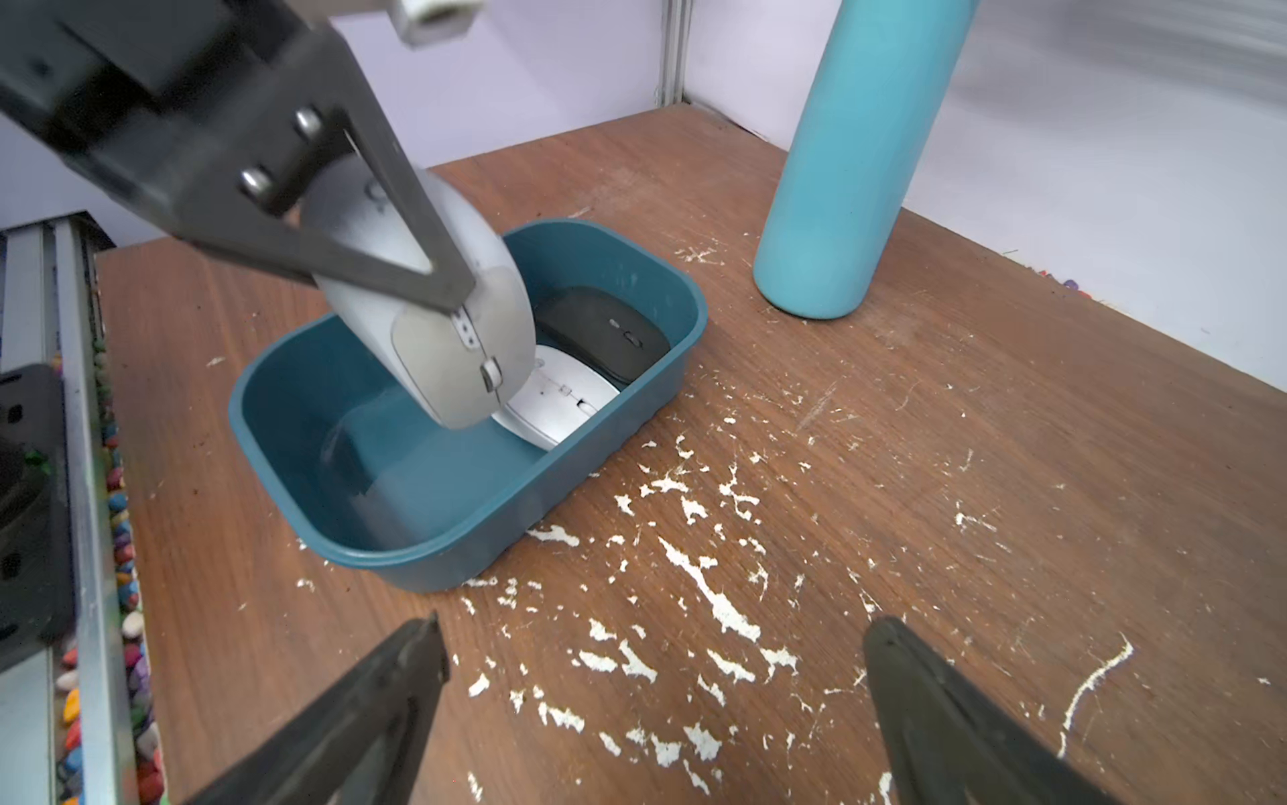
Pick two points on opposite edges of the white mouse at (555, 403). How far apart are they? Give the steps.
True size ≈ 5.5 cm
Edge pixels: (530, 442), (582, 362)
Size in the image = sqrt((582 - 530)^2 + (442 - 362)^2) = 95 px
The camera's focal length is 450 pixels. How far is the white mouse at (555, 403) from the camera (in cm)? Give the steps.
Distance from the camera = focal length * true size / size in the image = 450 * 5.5 / 95 = 26.1 cm
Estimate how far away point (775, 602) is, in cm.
23.8
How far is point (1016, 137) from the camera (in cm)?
44.5
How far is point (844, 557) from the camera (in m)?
0.26
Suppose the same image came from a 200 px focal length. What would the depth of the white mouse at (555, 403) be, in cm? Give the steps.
Distance from the camera = focal length * true size / size in the image = 200 * 5.5 / 95 = 11.6 cm
